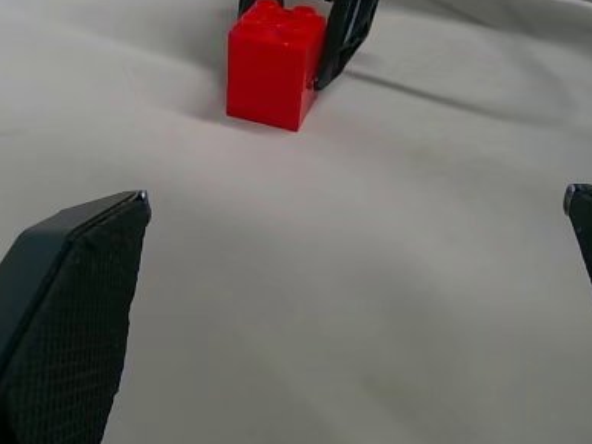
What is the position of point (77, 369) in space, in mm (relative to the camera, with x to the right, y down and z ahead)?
(-26, 18, 75)

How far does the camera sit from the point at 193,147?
9.48 inches

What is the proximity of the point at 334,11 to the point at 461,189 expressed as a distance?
96 millimetres

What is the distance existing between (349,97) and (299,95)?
45 millimetres

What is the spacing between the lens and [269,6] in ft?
0.83

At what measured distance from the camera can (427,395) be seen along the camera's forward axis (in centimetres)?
16.1

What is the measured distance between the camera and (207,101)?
267mm

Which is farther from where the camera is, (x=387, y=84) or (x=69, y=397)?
(x=387, y=84)

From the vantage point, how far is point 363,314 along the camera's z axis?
0.18 meters

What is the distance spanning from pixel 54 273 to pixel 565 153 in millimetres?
242

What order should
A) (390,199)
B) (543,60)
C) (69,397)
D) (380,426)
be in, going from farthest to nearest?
1. (543,60)
2. (390,199)
3. (380,426)
4. (69,397)

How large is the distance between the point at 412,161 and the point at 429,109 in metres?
0.04

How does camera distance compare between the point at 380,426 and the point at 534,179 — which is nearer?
the point at 380,426

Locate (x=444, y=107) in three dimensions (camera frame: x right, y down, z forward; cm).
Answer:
(7.0, -5.4, 28.0)

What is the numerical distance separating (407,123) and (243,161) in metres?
0.08

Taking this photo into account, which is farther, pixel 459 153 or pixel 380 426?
pixel 459 153

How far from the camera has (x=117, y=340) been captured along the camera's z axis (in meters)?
0.09

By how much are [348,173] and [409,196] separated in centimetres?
2.6

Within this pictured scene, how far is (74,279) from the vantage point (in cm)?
7.2

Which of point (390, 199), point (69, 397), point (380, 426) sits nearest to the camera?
point (69, 397)

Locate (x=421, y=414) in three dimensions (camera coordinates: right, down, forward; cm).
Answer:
(3.2, 4.9, 15.8)

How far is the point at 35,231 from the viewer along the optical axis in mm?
78

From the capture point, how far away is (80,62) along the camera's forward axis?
0.28m
